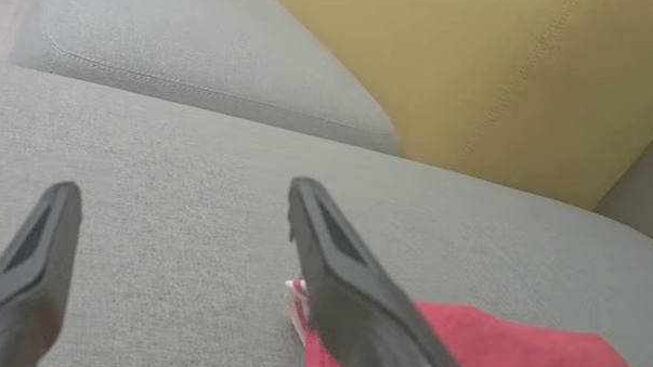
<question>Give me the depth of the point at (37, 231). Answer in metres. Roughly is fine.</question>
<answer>It's roughly 0.08 metres from the lens.</answer>
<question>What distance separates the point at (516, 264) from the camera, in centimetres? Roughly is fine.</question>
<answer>About 48 centimetres from the camera.</answer>
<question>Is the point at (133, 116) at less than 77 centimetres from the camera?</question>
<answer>Yes.</answer>
